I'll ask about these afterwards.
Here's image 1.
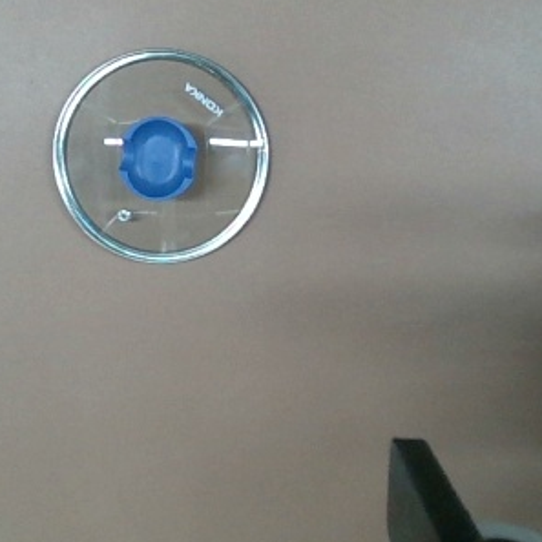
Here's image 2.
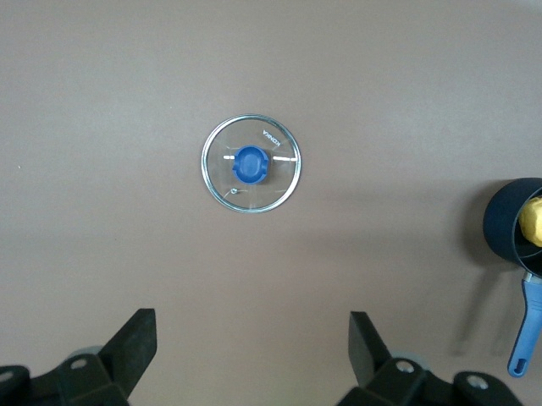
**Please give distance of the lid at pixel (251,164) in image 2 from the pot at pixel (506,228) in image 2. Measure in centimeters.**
42.9 cm.

